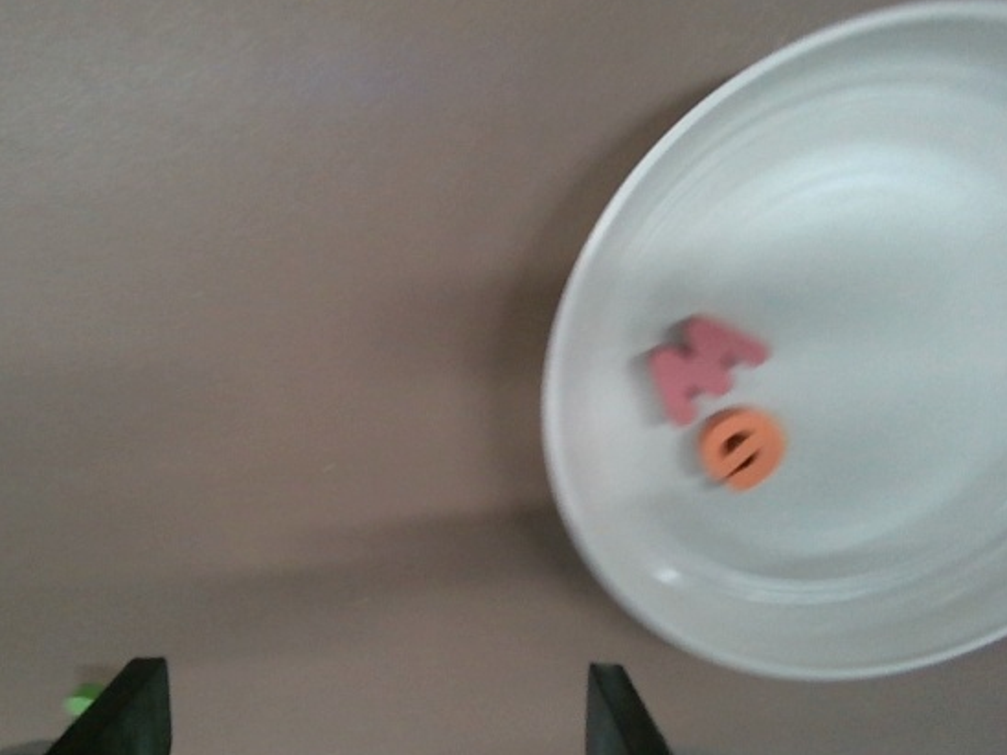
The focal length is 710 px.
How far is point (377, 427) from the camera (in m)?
0.24
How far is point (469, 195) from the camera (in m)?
0.21
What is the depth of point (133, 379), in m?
0.23
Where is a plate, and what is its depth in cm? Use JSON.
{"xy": [905, 252], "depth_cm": 21.2}
